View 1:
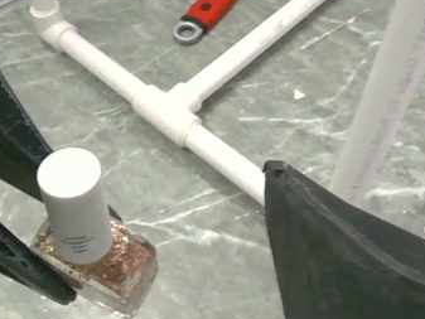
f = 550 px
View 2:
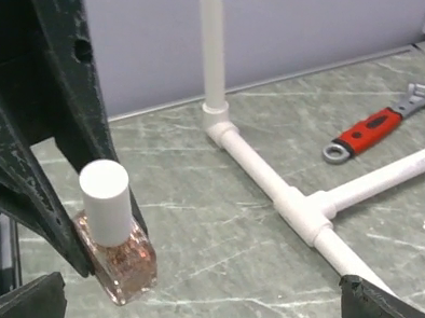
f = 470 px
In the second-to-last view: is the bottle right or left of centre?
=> left
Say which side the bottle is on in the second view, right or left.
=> left
